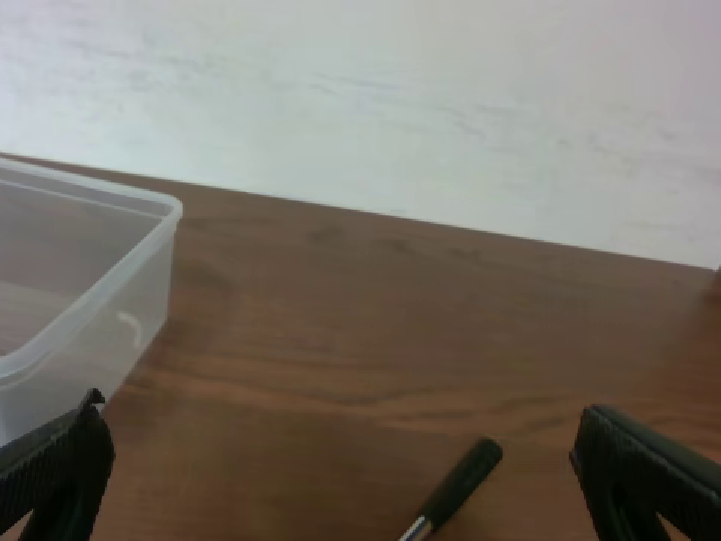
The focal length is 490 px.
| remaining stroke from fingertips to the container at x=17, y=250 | 28 centimeters |
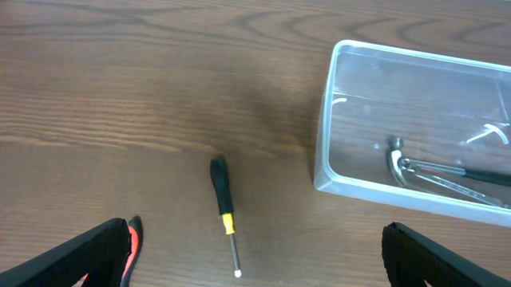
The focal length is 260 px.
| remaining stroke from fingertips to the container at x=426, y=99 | 32 centimeters |
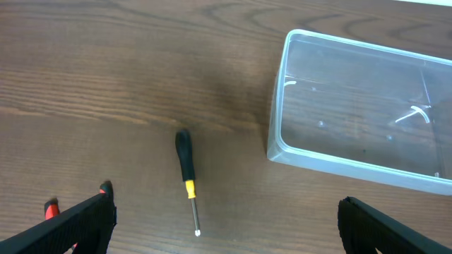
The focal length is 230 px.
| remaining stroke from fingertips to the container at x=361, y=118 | 29 centimeters |
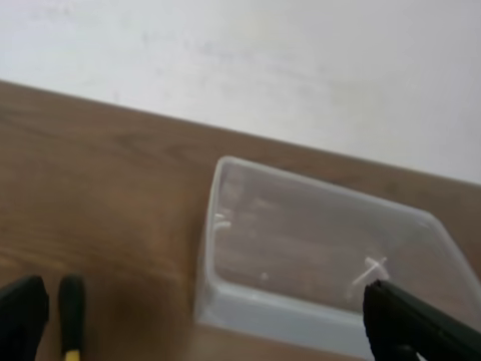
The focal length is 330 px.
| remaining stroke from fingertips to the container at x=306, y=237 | 33 centimeters |
